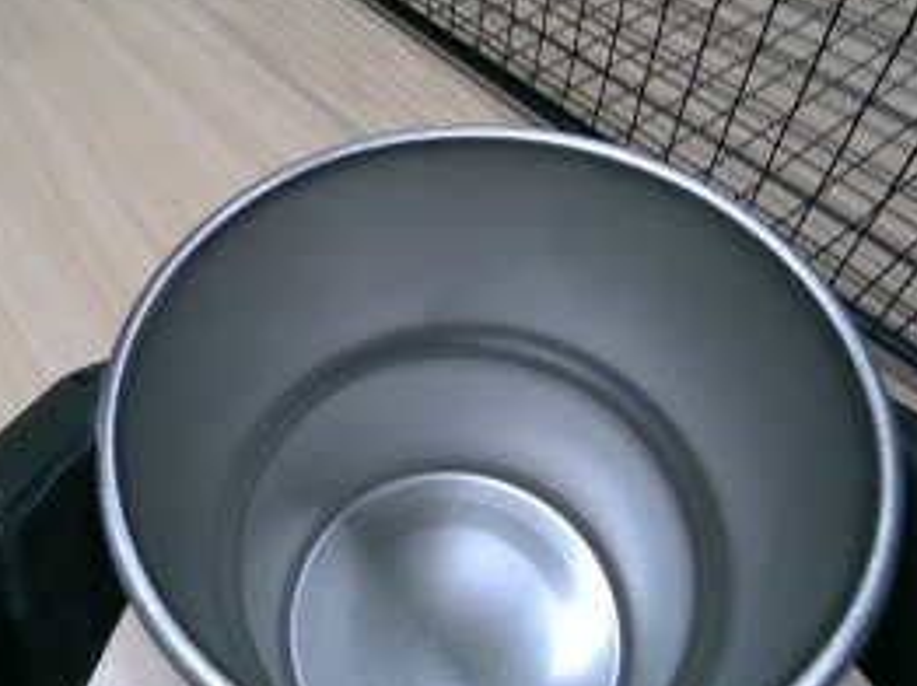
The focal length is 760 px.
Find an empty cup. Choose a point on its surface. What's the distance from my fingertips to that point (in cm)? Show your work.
Where the fingertips would meet: pixel (440, 383), depth ≈ 11.2 cm
Empty cup: pixel (498, 498), depth ≈ 12.0 cm
Forward = object depth − fingertip depth = 12.0 − 11.2 = 0.8 cm
Right of the fingertips ≈ 1.0 cm
Down from the fingertips ≈ 1.9 cm
Straight-line distance = √(forward² + right² + down²) = √(0.8² + 1.0² + 1.9²) = 2.3 cm
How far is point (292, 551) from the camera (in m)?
0.11
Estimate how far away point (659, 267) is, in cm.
8.8
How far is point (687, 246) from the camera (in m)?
0.08
